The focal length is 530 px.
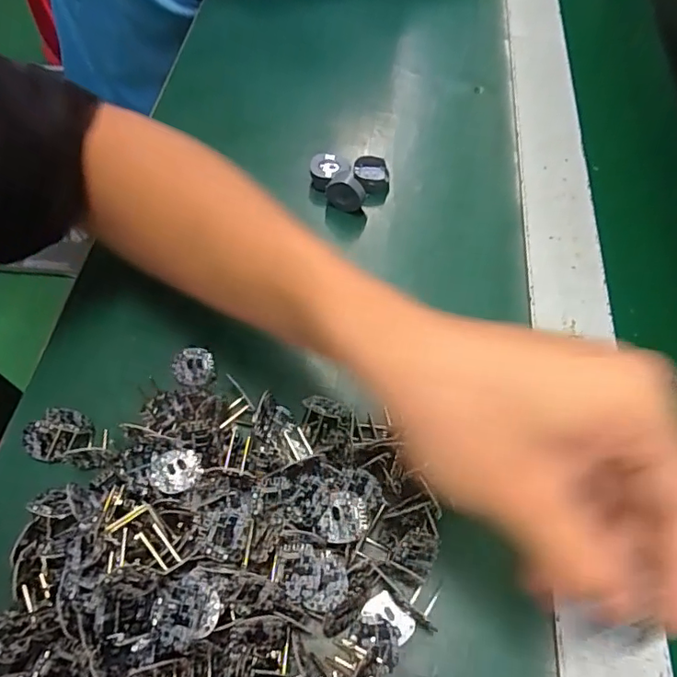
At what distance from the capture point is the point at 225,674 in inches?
8.62

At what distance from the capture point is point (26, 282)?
1.28 m

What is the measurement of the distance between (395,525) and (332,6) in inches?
19.91

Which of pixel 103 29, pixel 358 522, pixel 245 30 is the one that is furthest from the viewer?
pixel 103 29

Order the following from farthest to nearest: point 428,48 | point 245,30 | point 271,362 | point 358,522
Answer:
point 245,30 → point 428,48 → point 271,362 → point 358,522

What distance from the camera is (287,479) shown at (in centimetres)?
26.0

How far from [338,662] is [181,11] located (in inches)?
24.73

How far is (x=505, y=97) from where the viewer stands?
0.43 m

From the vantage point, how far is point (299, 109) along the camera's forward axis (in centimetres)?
65.0

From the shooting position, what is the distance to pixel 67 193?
0.25 meters

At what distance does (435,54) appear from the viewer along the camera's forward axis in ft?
1.56

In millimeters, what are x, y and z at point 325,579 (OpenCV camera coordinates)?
(-6, 106, 235)

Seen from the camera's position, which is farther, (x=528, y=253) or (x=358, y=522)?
(x=528, y=253)

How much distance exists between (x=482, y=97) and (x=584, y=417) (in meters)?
0.37

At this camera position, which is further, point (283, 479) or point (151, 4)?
point (151, 4)

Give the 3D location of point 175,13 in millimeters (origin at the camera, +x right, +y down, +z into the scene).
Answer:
(-178, -354, 581)

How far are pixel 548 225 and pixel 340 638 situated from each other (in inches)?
11.25

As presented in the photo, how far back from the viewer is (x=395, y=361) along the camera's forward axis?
0.577 feet

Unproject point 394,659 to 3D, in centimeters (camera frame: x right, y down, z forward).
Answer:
(2.5, 14.5, 24.0)

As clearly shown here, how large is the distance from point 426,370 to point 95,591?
0.589 feet

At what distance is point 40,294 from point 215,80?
89.3 centimetres

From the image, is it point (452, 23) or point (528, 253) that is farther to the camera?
point (452, 23)

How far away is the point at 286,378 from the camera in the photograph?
1.119 feet
